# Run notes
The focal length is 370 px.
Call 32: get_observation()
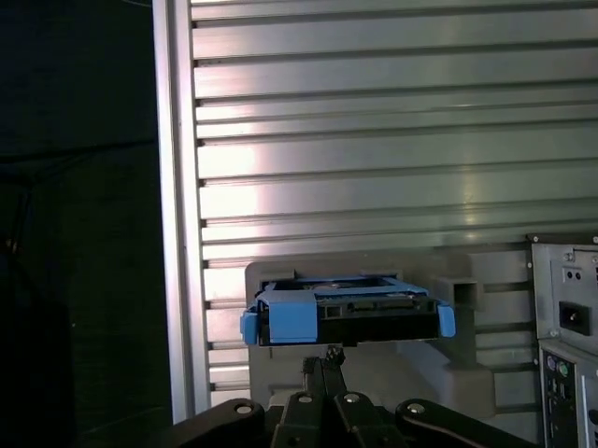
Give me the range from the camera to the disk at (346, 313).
roughly 0.205 m
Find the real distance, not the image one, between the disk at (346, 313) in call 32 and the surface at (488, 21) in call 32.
roughly 0.342 m
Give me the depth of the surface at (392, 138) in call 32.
roughly 0.364 m
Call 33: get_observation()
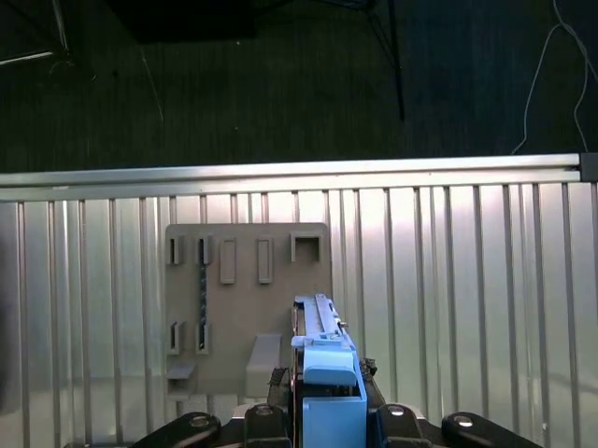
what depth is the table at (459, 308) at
roughly 0.479 m
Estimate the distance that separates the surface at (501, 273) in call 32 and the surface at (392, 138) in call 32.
roughly 0.170 m
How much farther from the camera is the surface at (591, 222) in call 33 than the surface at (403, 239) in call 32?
0.122 m
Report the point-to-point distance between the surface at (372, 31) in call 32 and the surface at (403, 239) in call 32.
roughly 0.209 m
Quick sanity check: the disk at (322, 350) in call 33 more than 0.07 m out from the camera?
yes
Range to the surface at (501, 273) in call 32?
roughly 0.361 m
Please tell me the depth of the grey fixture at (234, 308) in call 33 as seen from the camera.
roughly 0.468 m
